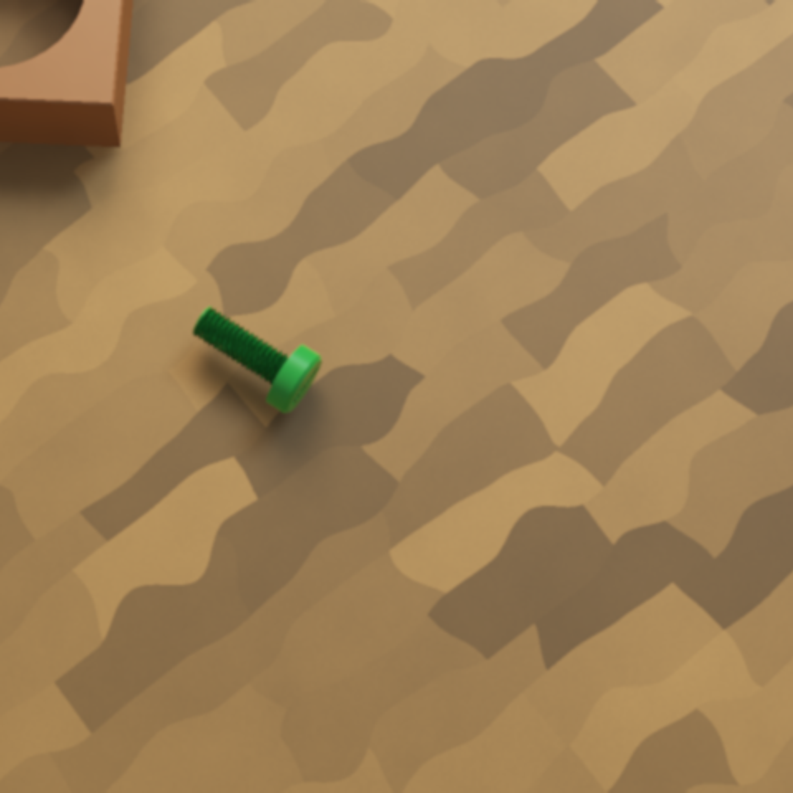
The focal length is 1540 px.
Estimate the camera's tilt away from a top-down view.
About 20°.
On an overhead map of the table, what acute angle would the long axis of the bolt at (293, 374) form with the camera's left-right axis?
About 32°.
